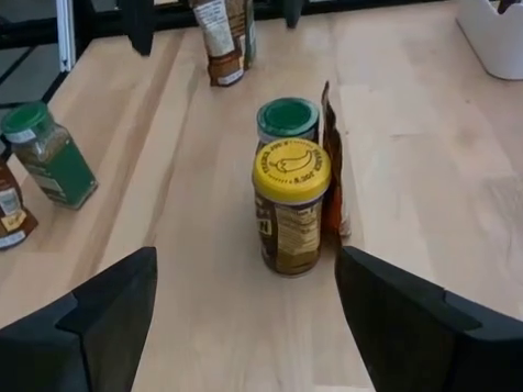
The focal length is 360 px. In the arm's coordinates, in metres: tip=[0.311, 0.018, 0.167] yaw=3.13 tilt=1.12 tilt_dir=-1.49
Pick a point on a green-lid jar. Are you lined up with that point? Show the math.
Green-lid jar: at (287, 116)
Going straight down, the gripper lands: below the image
Error right in the image ≈ 0.031 m
Error up in the image ≈ 0.156 m
Image right, in the arm's axes = (cos(yaw), sin(yaw)) = (cos(3.13), sin(3.13)) = (-1.000, 0.012)
Image up, in the arm's axes = (-sin(yaw), cos(yaw)) = (-0.012, -1.000)
Move = error right · image right + error up · image up = 0.031 · (-1.000, 0.012) + 0.156 · (-0.012, -1.000) = (-0.033, -0.156) m
Target = tip + move = (0.311, 0.018) + (-0.033, -0.156) = (0.278, -0.138) m
Length of the move = √((-0.033)² + (-0.156)²) = 0.159 m
Lined up (within 0.02 m)? 0.159 ≥ 0.02, so no
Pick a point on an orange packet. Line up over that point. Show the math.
Orange packet: at (336, 164)
Going straight down, the gripper lands: below the image
Error right in the image ≈ 0.056 m
Error up in the image ≈ 0.110 m
Image right, in the arm's axes = (cos(yaw), sin(yaw)) = (cos(3.13), sin(3.13)) = (-1.000, 0.012)
Image up, in the arm's axes = (-sin(yaw), cos(yaw)) = (-0.012, -1.000)
Move = error right · image right + error up · image up = 0.056 · (-1.000, 0.012) + 0.110 · (-0.012, -1.000) = (-0.057, -0.109) m
Target = tip + move = (0.311, 0.018) + (-0.057, -0.109) = (0.254, -0.091) m
Length of the move = √((-0.057)² + (-0.109)²) = 0.123 m
Lined up already (within 0.02 m)? 0.123 ≥ 0.02, so no
